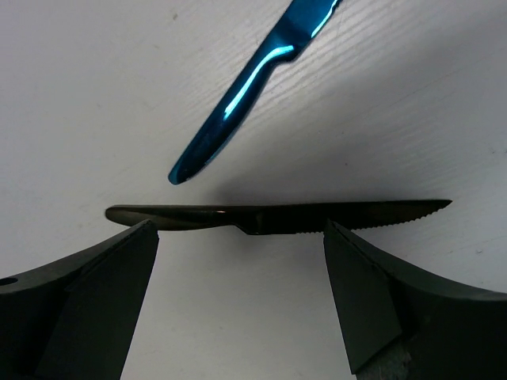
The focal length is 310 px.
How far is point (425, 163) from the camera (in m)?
0.166
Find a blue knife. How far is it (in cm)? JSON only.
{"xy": [305, 16], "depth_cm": 15.3}
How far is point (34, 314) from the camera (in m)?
0.066
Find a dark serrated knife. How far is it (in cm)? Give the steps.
Position in the image: (287, 218)
Endpoints: (112, 221), (425, 215)
Span in pixels = √((425 − 112)² + (221 − 215)²) = 313 px
Actual span ≈ 20.1 cm
Depth = focal length × actual span / span in pixels = 310 × 20.1 / 313 = 19.9 cm
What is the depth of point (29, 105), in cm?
20.3
